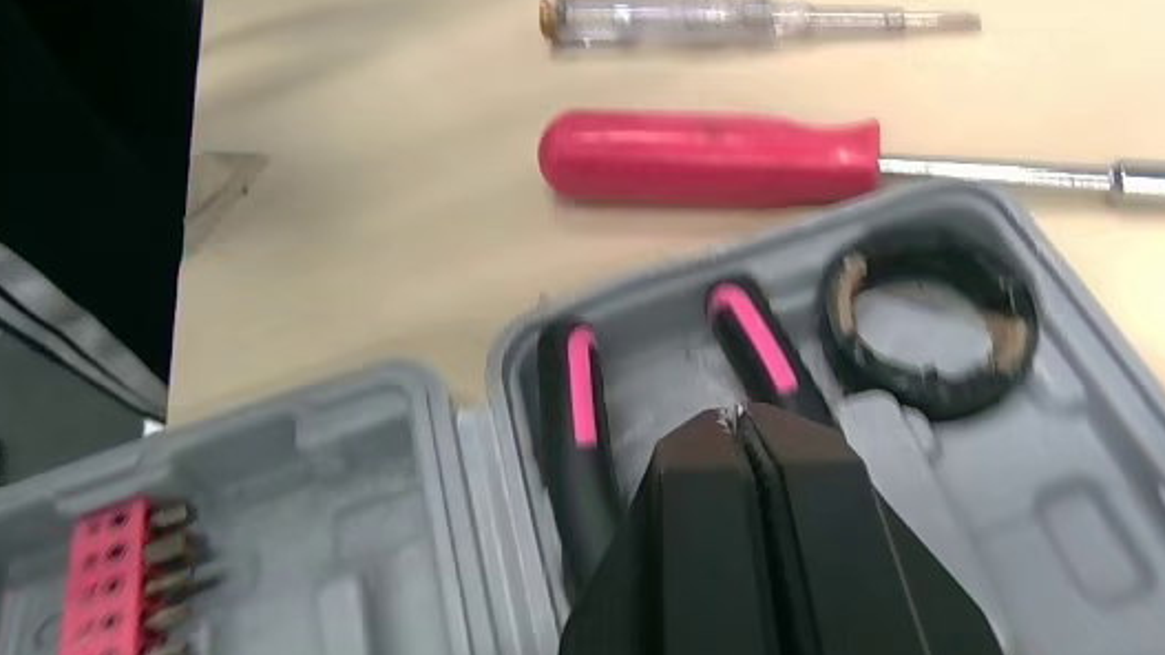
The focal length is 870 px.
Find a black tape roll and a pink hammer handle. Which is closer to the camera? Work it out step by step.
Black tape roll: at (938, 255), depth ≈ 19.3 cm
Pink hammer handle: at (597, 156), depth ≈ 22.6 cm
Comparison: 19.3 < 22.6
Answer: black tape roll
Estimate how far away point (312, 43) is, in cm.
30.4
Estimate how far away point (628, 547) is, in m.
0.075
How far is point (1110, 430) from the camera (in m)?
0.166
